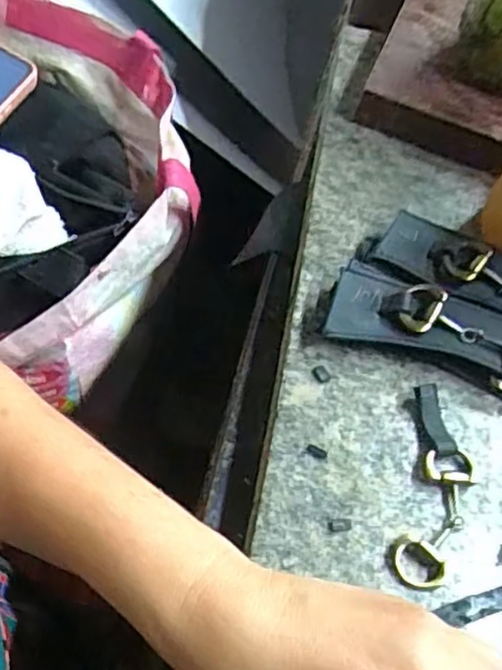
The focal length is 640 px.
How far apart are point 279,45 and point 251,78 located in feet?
0.185

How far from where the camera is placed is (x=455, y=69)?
0.431 metres

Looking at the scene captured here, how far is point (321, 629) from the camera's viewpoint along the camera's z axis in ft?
0.673

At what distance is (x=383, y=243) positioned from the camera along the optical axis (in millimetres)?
369

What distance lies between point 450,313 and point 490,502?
9.3cm

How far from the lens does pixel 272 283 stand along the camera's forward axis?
37.9cm

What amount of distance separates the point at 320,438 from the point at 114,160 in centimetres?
26.0

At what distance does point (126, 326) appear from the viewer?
0.480m

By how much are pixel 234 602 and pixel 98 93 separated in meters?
0.443

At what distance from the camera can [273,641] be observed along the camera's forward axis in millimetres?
199

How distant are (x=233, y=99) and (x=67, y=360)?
0.519 meters

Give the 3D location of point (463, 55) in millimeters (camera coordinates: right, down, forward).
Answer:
(110, -145, 427)

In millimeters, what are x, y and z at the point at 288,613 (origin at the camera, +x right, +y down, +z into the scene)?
(13, 96, 209)

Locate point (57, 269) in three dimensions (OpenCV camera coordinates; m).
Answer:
(-0.124, -0.039, 0.404)

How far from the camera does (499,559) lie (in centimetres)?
29.5

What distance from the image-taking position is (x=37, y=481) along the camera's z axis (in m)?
0.231

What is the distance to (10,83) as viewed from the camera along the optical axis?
469mm
